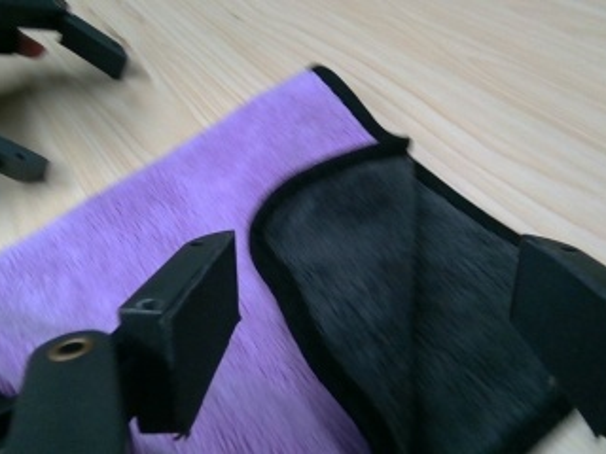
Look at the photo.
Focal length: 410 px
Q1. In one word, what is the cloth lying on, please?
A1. Table

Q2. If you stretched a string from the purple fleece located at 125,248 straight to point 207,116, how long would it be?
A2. The distance is about 0.100 metres.

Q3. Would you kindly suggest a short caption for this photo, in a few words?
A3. Purple and dark grey cloth, partly folded

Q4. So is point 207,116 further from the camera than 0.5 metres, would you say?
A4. no

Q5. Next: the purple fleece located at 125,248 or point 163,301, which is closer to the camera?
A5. I'd say point 163,301.

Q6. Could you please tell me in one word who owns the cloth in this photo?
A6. Unknown

